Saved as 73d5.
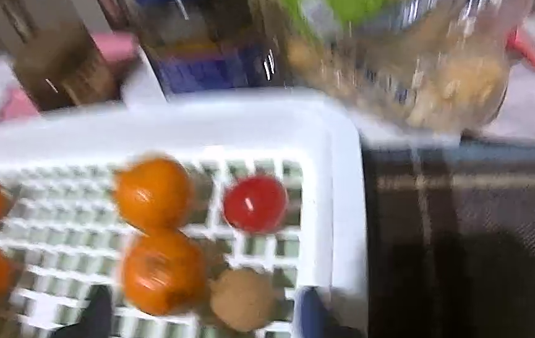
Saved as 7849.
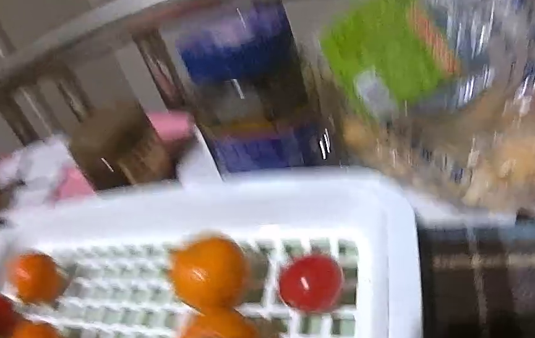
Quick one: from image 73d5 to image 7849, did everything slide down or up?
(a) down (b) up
(a)
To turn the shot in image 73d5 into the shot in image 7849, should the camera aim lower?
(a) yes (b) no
(b)
